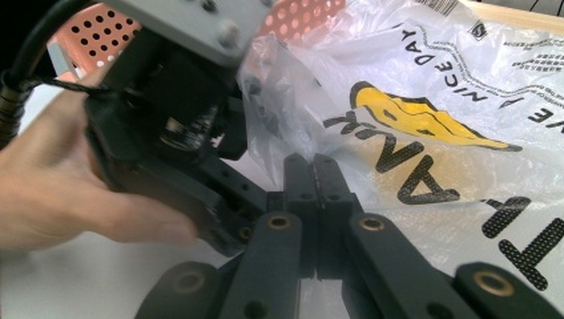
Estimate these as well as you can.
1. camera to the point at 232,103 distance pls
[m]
0.151 metres
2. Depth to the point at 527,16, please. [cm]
34.2 centimetres
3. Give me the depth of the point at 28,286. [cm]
21.7 centimetres
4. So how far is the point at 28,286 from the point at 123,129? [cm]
20.1 centimetres
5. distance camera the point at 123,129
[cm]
10.9 centimetres
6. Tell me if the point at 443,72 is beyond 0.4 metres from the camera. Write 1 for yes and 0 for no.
0
